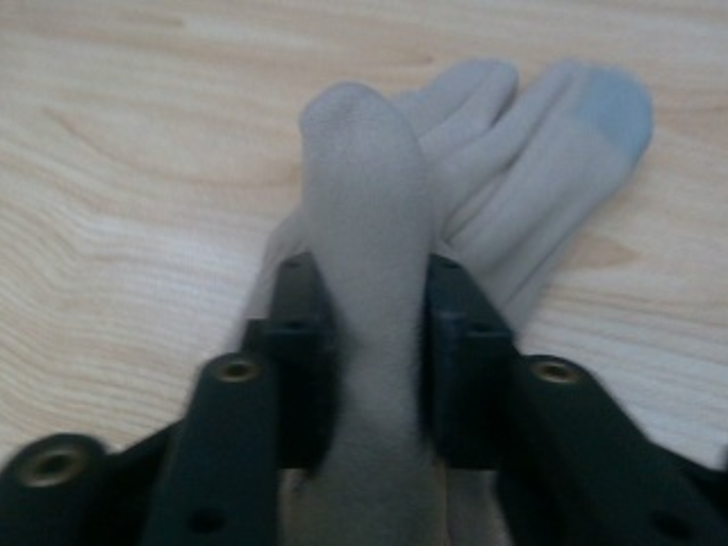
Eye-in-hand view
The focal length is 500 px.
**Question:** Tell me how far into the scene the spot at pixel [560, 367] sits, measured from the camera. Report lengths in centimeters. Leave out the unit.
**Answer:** 7.4

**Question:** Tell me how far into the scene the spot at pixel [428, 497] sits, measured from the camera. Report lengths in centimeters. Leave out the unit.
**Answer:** 7.9

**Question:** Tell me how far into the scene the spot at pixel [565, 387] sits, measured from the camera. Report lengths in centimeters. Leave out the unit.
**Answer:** 6.9

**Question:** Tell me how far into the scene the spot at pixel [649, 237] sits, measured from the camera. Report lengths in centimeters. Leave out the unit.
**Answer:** 13.8

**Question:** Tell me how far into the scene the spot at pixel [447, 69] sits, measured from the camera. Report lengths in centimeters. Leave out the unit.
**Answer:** 16.5

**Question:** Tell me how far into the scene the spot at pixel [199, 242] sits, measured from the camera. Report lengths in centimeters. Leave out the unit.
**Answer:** 13.6

